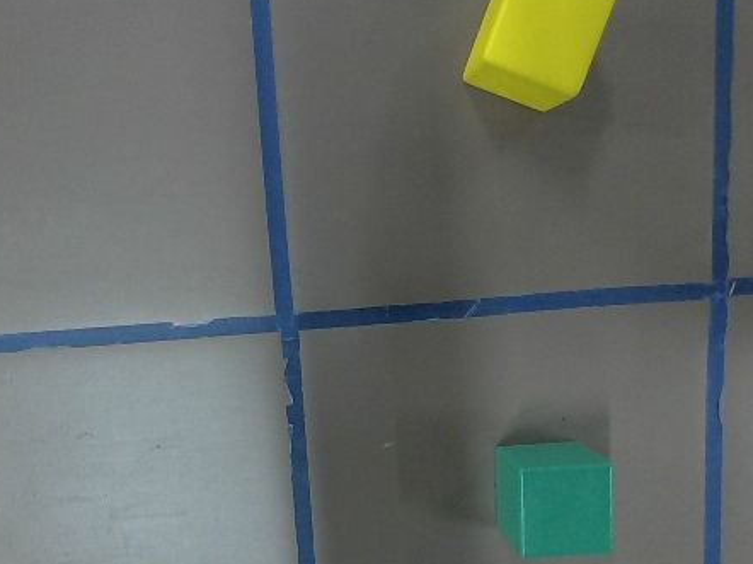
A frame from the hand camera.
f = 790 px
[request] What gripper opening do I need for the green block seen at x=554, y=488?
A: 0.06 metres
B: 0.02 metres
C: 0.04 metres
D: 0.01 metres
[reply] A
[request] In the actual world, the yellow block seen at x=544, y=26 is how far from the green block seen at x=554, y=488?
A: 0.37 metres
B: 0.98 metres
C: 0.22 metres
D: 0.60 metres
[reply] C
[request] what is distance of the green block seen at x=554, y=488 to the camera
A: 0.41 metres
B: 1.07 metres
C: 1.72 metres
D: 0.66 metres
[reply] A
